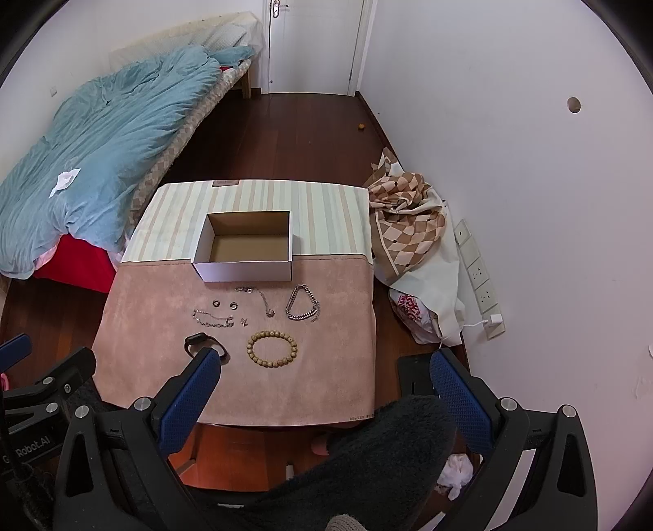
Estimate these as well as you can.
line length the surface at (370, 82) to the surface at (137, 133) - 195.7 centimetres
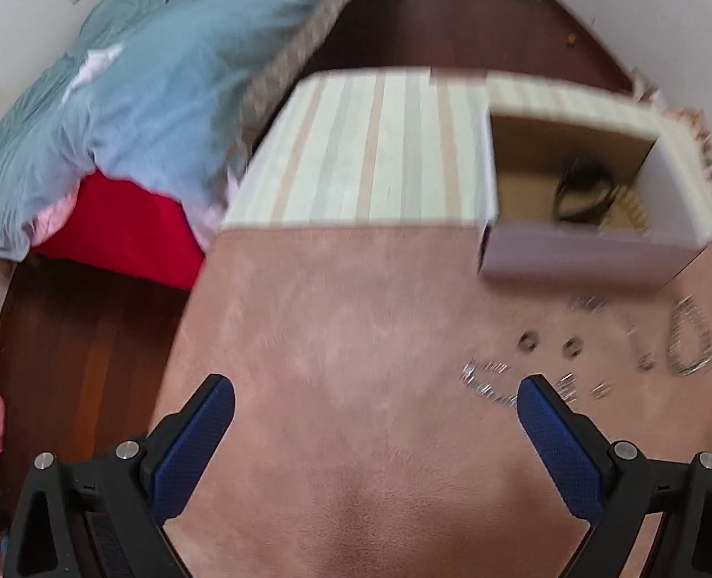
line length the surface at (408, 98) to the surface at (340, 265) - 23.9 centimetres
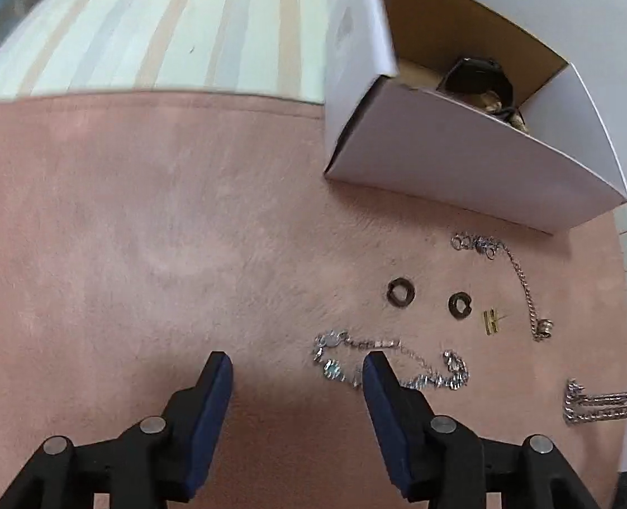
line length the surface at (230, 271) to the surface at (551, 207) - 18.3 centimetres
